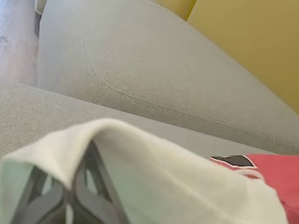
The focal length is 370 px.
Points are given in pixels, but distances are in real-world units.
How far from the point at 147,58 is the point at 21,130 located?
47.9 cm

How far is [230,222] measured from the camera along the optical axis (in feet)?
0.456

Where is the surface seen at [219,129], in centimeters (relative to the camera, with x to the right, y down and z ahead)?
(11.7, 3.1, 67.3)

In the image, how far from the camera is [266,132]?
0.723 meters

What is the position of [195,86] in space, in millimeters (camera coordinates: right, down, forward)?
(80, -47, 710)

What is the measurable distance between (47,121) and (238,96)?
1.695 feet

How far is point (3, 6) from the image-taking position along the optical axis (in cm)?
189.6

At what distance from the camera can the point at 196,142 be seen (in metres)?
0.449

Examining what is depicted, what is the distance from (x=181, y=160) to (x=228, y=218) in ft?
0.105

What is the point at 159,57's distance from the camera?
765 mm

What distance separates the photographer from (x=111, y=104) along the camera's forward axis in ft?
1.986

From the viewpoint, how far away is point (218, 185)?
13.7cm

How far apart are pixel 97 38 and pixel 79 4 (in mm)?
326

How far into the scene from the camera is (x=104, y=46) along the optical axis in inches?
28.86

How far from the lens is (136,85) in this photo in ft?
2.064

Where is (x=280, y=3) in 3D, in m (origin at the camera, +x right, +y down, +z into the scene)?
(0.378, -0.322, 1.191)
